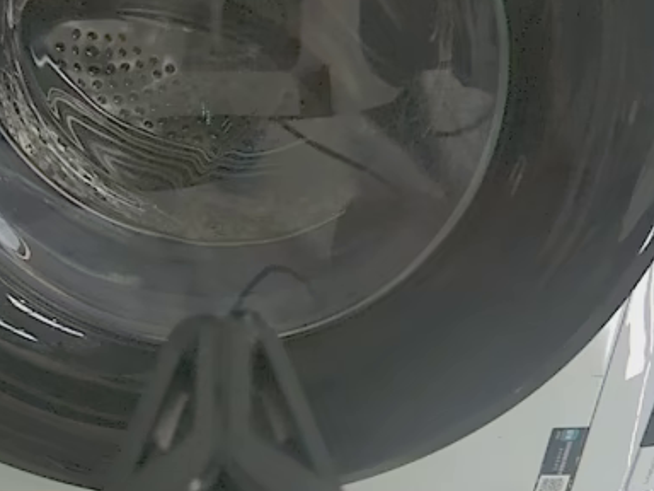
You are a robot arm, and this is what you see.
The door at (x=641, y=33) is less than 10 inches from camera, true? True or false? false
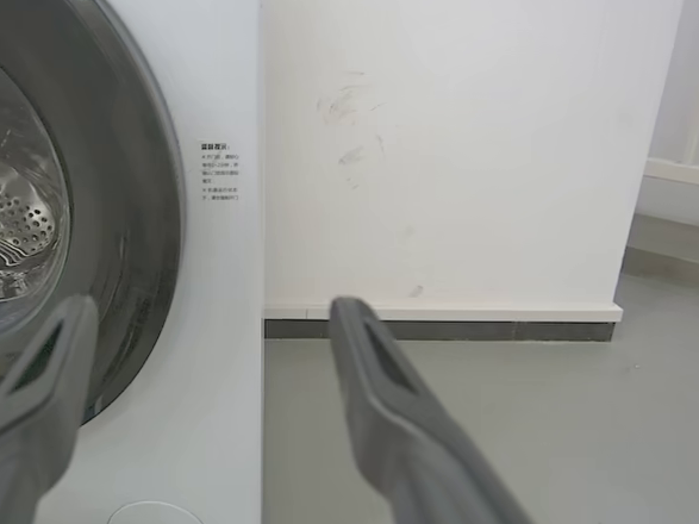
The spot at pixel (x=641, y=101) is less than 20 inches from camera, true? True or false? false
